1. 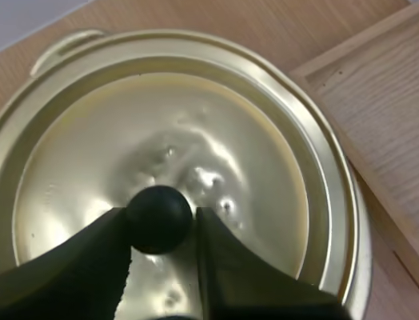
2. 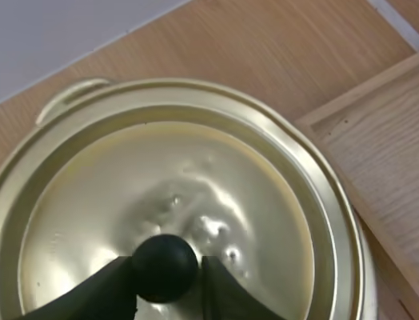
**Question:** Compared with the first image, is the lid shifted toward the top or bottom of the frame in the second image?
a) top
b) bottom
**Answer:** b) bottom

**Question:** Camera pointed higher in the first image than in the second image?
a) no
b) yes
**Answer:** a) no

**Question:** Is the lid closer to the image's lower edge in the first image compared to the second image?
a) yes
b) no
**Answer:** b) no

